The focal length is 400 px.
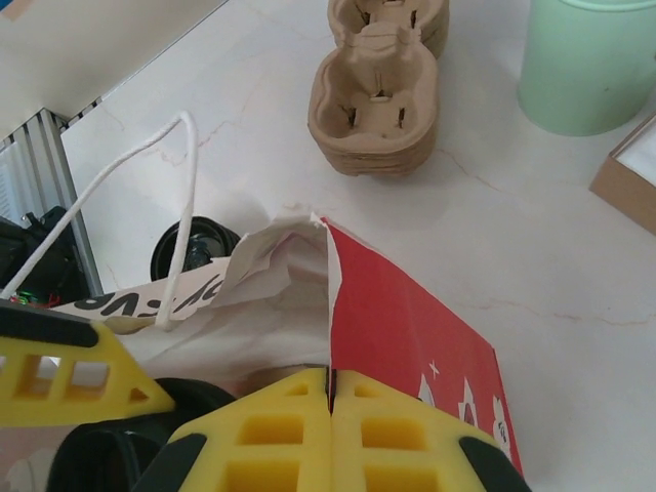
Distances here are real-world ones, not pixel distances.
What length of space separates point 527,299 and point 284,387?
11.93 inches

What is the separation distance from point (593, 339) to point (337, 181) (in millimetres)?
265

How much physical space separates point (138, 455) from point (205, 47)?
0.577m

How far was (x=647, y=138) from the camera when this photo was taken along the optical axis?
29.1cm

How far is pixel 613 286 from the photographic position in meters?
0.311

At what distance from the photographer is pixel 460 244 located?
1.183 ft

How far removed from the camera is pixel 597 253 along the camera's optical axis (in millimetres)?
322

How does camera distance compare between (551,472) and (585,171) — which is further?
(585,171)

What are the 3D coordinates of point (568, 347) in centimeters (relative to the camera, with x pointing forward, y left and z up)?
(30.8, -18.7, -7.9)

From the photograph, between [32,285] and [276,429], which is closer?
[276,429]

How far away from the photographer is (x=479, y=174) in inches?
14.77

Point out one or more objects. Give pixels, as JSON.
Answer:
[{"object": "red outer wall", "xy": [410, 328]}]

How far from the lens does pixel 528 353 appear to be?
1.037ft

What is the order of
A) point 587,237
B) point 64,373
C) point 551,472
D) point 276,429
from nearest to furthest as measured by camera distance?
point 276,429 < point 64,373 < point 551,472 < point 587,237

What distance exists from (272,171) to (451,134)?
196mm

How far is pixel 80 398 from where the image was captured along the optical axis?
0.104 m

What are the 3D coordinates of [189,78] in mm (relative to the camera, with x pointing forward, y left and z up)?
(556, 190, 233)

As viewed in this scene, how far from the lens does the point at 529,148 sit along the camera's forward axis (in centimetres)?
36.7
